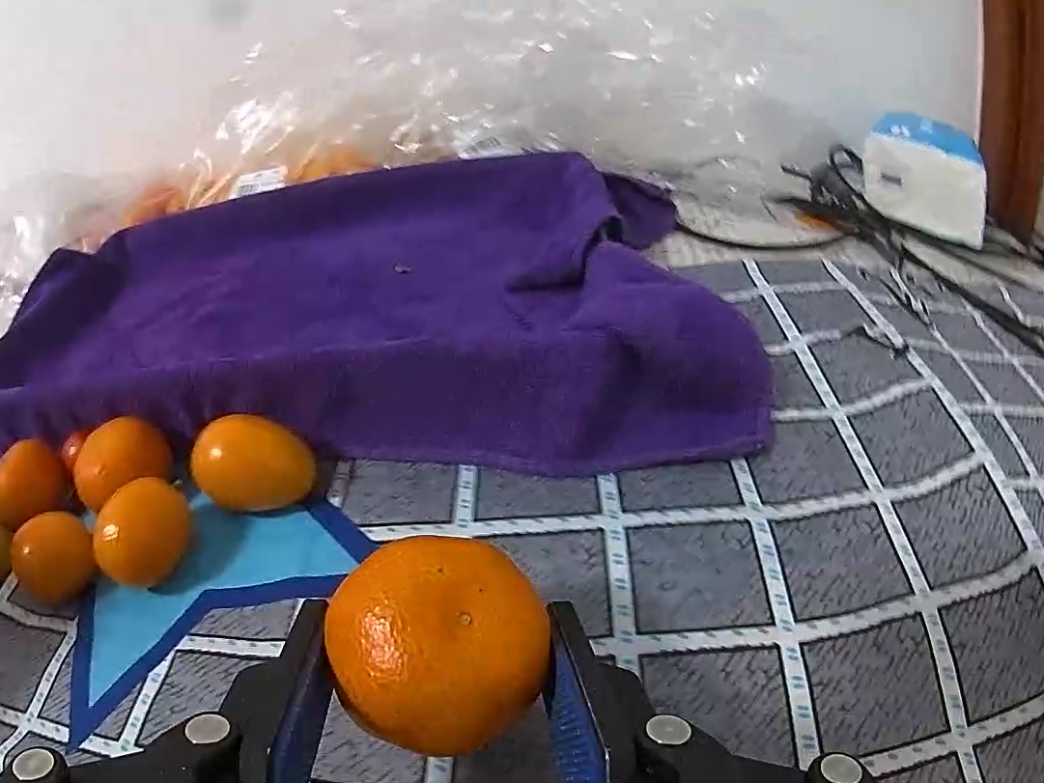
Question: Is the dimpled mandarin at (437, 647) too wide for the robot's fingers, which open to 22 mm? (Y/N)
Answer: Y

Question: Does the dimpled mandarin at (437, 647) appear to the left or to the right of the checked cover at (860, 628) in the frame?
Answer: Left

